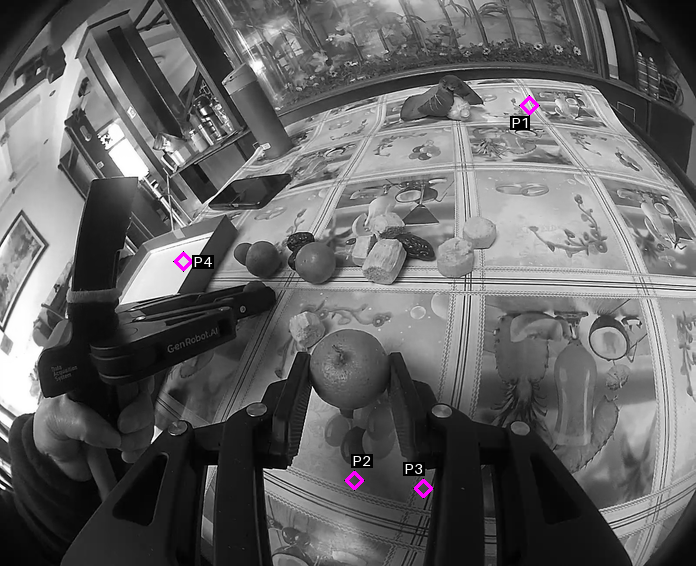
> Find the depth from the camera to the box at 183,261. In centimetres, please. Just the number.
32.3
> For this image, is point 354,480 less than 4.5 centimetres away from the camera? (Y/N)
N.
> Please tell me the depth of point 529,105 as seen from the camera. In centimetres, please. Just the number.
28.3
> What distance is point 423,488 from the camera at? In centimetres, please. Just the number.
9.6
